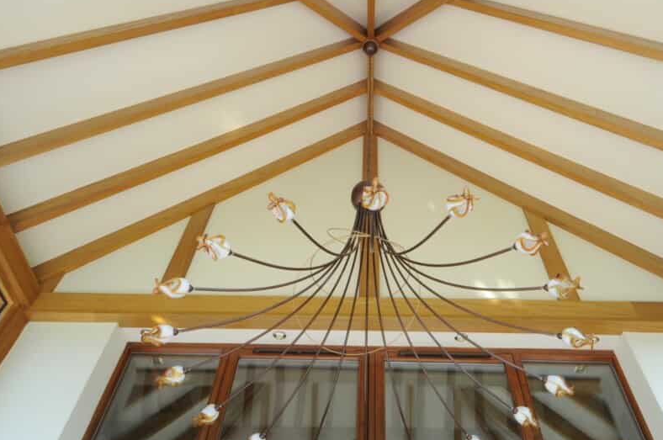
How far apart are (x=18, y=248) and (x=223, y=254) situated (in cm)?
230

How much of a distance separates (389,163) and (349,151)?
41 cm

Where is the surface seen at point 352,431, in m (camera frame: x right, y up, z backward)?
(0.15, -1.34, -3.46)

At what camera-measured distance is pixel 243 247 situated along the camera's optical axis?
427 cm

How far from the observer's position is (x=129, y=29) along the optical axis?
122 inches

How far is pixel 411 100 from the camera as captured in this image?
442 cm

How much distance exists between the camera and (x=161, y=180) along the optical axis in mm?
4151

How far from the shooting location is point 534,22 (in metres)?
3.06

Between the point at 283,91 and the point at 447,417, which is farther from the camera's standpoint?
the point at 283,91

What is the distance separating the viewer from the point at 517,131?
154 inches

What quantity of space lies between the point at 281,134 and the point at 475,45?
6.04ft

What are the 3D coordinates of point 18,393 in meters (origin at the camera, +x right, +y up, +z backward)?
(-1.89, -1.04, -3.41)

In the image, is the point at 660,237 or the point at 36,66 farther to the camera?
the point at 660,237

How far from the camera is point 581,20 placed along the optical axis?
9.69ft

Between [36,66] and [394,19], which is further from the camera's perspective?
[394,19]

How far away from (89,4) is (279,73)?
4.42 feet

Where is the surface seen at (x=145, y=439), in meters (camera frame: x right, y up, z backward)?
(-1.15, -1.36, -3.49)

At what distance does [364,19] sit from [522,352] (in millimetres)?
2689

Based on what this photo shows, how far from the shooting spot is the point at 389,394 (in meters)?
3.61

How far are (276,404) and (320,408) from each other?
0.29 metres

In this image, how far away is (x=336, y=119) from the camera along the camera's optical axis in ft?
15.8
